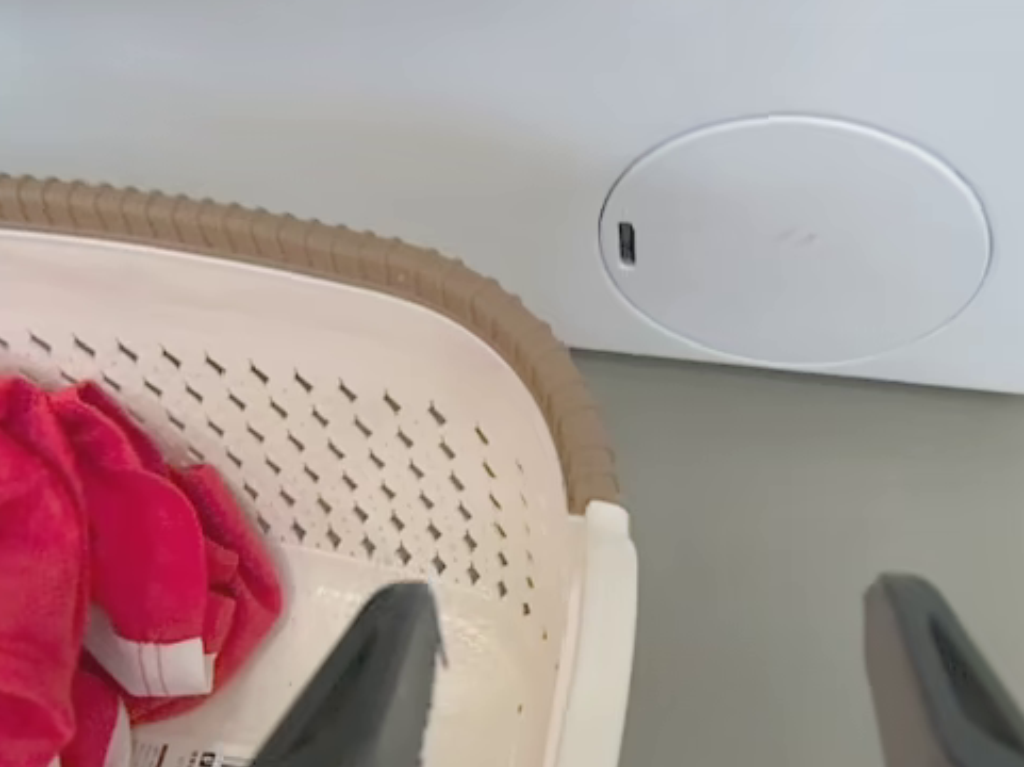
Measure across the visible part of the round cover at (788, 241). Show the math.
True size ≈ 10.4 cm
Endpoints: (601, 241), (993, 241)
Size in pixels = 993 − 601 = 392 px
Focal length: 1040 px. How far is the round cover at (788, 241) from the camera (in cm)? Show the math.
Distance = focal length × true size ÷ size in pixels = 1040 × 10.4 ÷ 392 = 27.6 cm
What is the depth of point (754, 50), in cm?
22.0
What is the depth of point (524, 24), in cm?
22.3
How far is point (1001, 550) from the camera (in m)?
0.342
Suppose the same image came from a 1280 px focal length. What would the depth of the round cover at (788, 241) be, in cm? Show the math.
Distance = focal length × true size ÷ size in pixels = 1280 × 10.4 ÷ 392 = 34.0 cm
